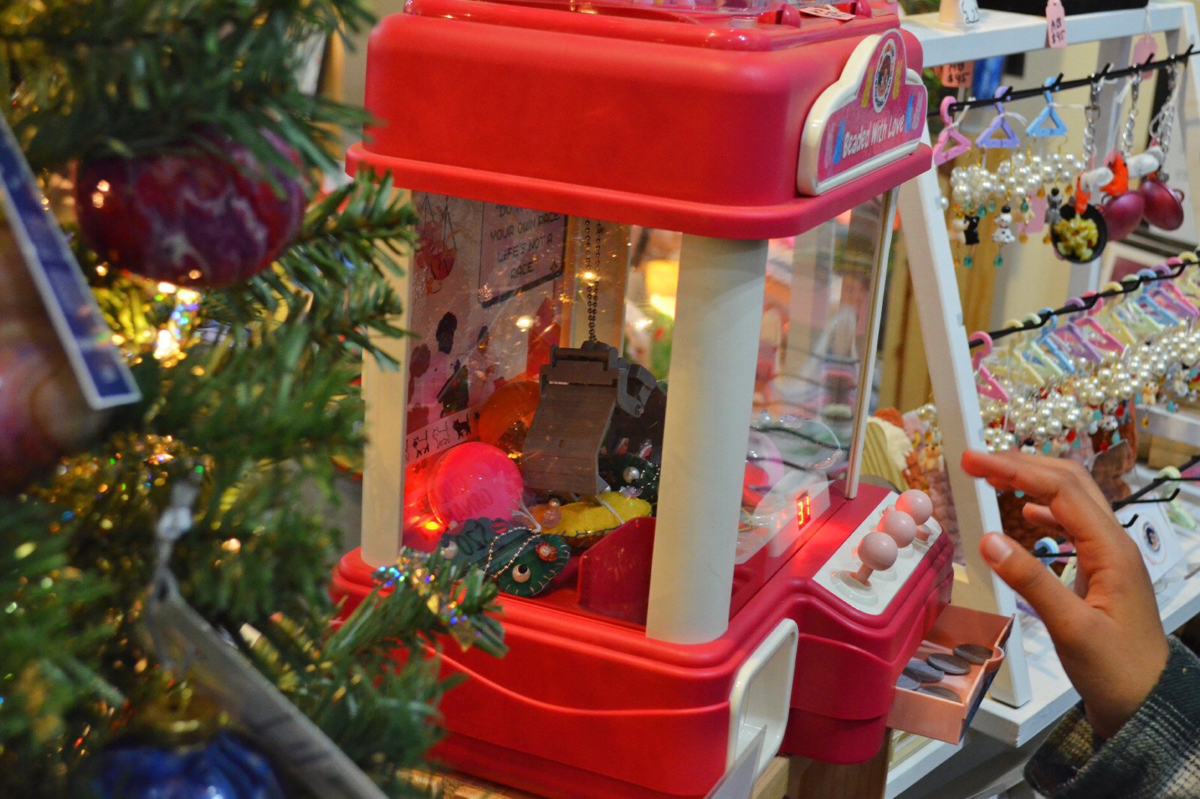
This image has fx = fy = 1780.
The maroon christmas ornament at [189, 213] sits twenty-one inches from the camera.
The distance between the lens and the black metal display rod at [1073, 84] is forty-eight inches.
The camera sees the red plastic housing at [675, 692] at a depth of thirty-one inches.
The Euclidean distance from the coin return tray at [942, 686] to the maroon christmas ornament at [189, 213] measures twenty inches.
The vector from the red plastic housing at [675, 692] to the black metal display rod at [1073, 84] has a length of twenty-four inches.
